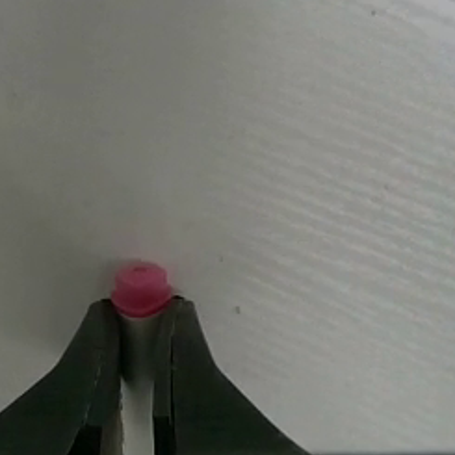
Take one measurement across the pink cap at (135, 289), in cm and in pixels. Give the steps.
Actual size ≈ 1.2 cm
Endpoints: (114, 289), (171, 289)
Apparent size = 171 - 114 = 57 px
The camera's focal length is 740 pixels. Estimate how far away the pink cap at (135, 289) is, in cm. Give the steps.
Distance from the camera = focal length * actual size / apparent size = 740 * 1.2 / 57 = 15.6 cm
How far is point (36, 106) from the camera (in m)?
0.147
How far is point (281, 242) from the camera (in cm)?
15.1
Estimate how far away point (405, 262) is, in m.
0.150
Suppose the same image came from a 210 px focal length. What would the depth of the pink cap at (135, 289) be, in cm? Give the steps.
Distance from the camera = focal length * actual size / apparent size = 210 * 1.2 / 57 = 4.4 cm
